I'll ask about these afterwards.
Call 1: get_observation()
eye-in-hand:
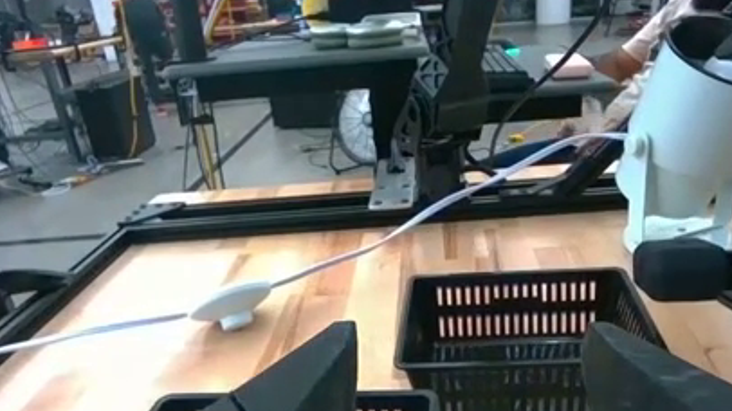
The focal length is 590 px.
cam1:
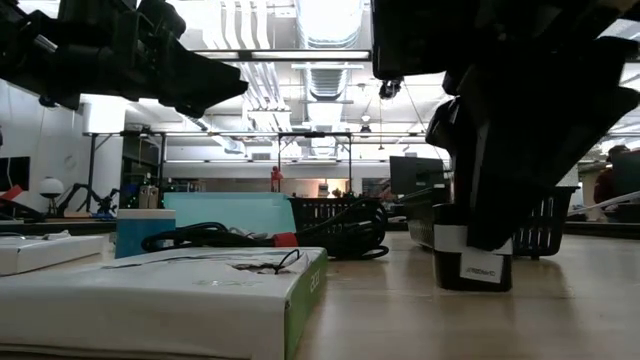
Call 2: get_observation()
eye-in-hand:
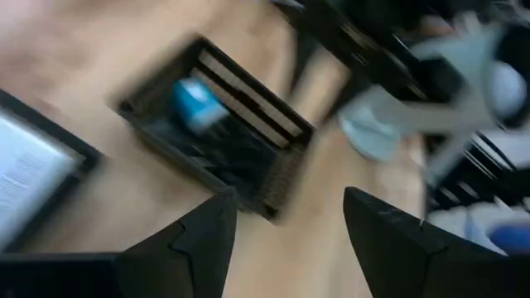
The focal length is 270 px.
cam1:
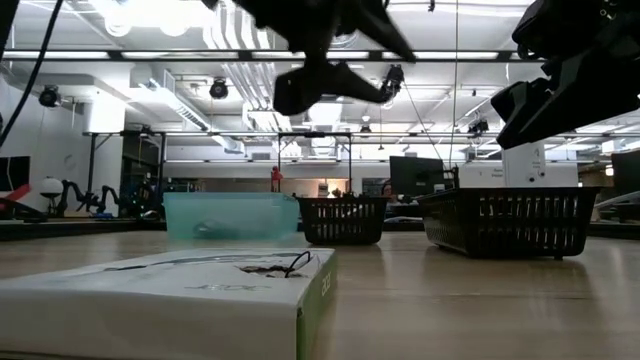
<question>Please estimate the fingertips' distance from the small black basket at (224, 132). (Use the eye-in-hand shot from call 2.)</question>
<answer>0.161 metres</answer>
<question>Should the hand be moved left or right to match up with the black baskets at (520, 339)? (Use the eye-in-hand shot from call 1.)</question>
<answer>right</answer>
